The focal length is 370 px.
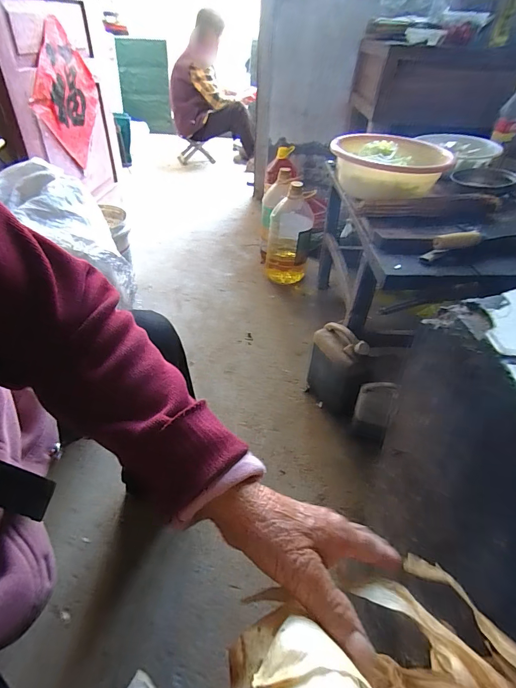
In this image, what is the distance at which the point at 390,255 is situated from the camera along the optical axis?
0.806m

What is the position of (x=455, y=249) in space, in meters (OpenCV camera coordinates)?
(0.396, -0.194, 0.785)

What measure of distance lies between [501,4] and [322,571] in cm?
229.9

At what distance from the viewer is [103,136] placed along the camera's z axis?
200.9cm

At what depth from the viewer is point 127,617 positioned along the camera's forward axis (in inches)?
24.82

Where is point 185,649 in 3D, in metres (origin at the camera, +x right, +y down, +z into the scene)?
(-0.121, 0.495, 0.607)

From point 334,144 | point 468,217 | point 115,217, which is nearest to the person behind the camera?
point 468,217

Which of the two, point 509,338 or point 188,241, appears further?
point 188,241

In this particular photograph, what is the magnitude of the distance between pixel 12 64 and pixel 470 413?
1695mm

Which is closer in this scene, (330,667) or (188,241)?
(330,667)

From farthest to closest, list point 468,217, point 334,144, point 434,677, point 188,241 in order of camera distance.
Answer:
point 188,241 → point 334,144 → point 468,217 → point 434,677

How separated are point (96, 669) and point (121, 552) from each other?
0.174 meters

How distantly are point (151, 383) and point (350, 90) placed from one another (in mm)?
1963

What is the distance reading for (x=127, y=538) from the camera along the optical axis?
728mm

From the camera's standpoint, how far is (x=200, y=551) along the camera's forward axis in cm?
71.4

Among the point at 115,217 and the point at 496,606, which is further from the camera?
the point at 115,217

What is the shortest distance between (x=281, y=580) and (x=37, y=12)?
199.9 cm

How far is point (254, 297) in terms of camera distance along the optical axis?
1.422 meters

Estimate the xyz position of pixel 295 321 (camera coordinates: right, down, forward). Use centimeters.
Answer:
(12.4, -8.2, 131.2)

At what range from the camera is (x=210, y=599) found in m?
0.662

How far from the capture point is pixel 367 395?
0.872 meters

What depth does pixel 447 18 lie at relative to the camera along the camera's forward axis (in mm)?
1329

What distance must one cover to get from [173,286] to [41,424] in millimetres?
1102
